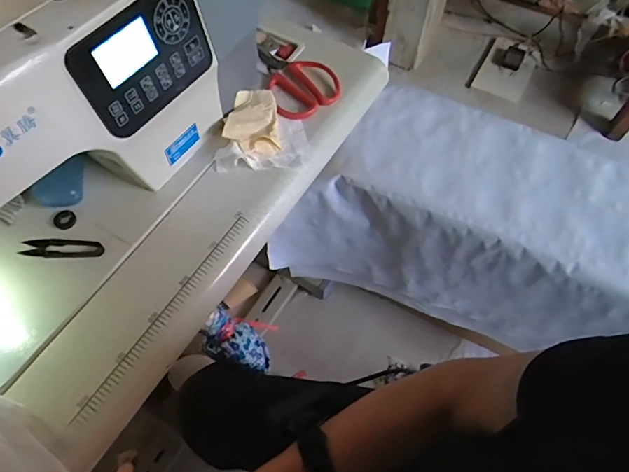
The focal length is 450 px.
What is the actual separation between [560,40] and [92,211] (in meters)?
1.63

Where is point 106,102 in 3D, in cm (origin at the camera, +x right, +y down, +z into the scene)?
(-19.7, -12.6, 42.3)

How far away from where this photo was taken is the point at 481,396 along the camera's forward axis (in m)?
0.38

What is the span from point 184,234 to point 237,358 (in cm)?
26.6

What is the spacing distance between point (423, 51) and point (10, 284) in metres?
1.57

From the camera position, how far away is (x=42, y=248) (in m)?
0.52

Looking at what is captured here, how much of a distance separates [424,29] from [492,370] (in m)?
1.48

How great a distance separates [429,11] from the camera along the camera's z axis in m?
1.53

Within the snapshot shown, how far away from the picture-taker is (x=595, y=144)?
1402mm

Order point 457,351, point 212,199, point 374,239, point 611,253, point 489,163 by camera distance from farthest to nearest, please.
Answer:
point 457,351 > point 374,239 > point 489,163 > point 611,253 > point 212,199

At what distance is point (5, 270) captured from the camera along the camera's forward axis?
0.51m

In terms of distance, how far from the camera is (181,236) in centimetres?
52.3

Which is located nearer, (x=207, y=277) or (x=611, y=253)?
(x=207, y=277)

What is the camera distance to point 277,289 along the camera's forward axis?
1.29m

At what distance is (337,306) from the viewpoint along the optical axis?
1.25 metres

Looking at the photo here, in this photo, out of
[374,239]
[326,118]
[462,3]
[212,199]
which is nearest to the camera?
[212,199]

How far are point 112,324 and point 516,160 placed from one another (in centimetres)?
73.1

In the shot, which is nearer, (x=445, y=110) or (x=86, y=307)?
(x=86, y=307)

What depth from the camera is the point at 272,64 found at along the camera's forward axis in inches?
26.45

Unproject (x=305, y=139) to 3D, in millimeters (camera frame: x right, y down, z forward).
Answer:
(-13, -132, 612)

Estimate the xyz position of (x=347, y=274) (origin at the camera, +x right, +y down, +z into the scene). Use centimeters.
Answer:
(8.1, 9.3, 108.5)

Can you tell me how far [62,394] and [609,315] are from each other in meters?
0.80

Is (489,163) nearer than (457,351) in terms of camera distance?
Yes
